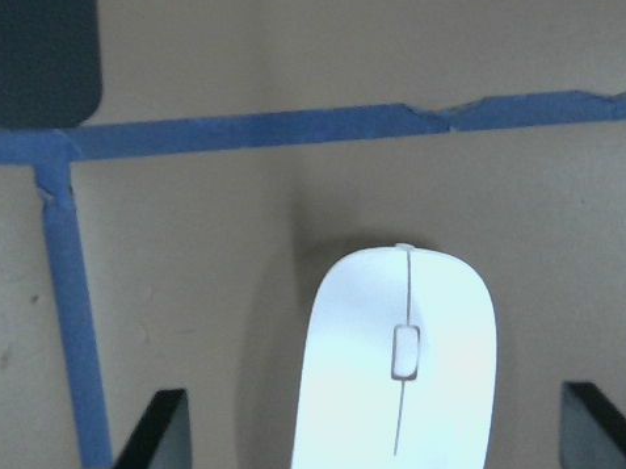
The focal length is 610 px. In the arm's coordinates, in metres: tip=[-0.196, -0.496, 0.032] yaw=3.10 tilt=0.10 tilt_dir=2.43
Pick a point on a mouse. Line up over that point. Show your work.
Mouse: at (399, 361)
Where the gripper would land: (365, 380)
Gap right in the picture: about 0.010 m
Gap up in the picture: about 0.005 m
Picture right, in the arm's axes = (cos(yaw), sin(yaw)) = (cos(3.10), sin(3.10)) = (-0.999, 0.042)
Picture up, in the arm's axes = (-sin(yaw), cos(yaw)) = (-0.042, -0.999)
Move = gap right * picture right + gap up * picture up = 0.010 * (-0.999, 0.042) + 0.005 * (-0.042, -0.999) = (-0.010, -0.005) m
Goal = tip + move = (-0.196, -0.496) + (-0.010, -0.005) = (-0.206, -0.501) m
Length of the move = sqrt((-0.010)^2 + (-0.005)^2) = 0.011 m
Lined up already (within 0.02 m)? 0.011 < 0.02, so yes
